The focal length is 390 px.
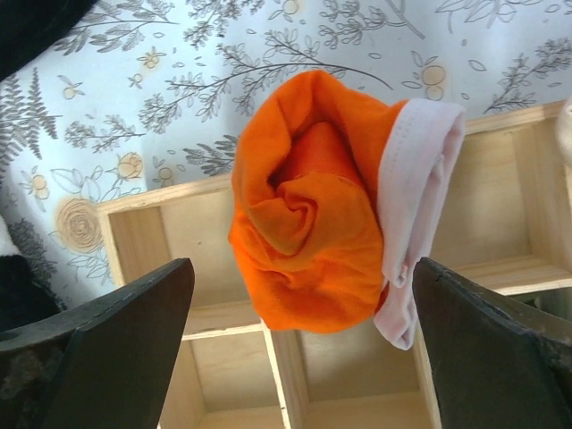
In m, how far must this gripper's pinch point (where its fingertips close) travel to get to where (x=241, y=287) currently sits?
0.113

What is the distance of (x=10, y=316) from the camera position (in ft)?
0.772

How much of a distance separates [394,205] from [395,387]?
15.2 cm

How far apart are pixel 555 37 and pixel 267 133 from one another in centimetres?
18.0

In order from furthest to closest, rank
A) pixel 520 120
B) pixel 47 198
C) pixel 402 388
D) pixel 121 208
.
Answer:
pixel 47 198, pixel 402 388, pixel 121 208, pixel 520 120

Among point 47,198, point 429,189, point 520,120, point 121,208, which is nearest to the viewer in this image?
point 429,189

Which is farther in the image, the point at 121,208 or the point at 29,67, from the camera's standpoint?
the point at 29,67

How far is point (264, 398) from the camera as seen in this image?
0.259 m

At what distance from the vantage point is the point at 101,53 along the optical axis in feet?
0.852

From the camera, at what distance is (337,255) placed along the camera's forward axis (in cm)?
15.6

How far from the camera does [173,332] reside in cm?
12.9

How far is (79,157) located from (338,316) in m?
0.208

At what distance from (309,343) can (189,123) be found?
16.2cm

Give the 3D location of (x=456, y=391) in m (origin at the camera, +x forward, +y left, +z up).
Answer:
(0.105, -0.048, -0.050)

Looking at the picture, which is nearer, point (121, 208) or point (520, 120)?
point (520, 120)

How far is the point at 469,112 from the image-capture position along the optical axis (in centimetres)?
21.6

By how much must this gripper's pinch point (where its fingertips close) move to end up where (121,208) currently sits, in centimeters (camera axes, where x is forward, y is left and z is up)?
(5.8, 9.2, 2.3)

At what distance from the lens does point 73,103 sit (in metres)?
0.267

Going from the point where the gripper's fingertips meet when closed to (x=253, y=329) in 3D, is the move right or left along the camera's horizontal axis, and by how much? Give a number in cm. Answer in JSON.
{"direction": "left", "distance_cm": 2.3}

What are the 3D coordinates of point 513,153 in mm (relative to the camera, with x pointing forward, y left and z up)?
(211, -128, 34)

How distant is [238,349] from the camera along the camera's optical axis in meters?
0.259

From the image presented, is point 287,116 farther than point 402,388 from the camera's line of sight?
No

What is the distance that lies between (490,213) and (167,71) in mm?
217

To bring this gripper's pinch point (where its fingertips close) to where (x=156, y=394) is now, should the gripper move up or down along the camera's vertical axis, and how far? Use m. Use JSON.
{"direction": "down", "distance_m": 0.034}

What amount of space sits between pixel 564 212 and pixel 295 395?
0.169 meters

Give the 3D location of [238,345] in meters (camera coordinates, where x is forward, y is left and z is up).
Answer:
(0.259, 0.032, -0.088)

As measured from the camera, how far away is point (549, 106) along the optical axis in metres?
0.161
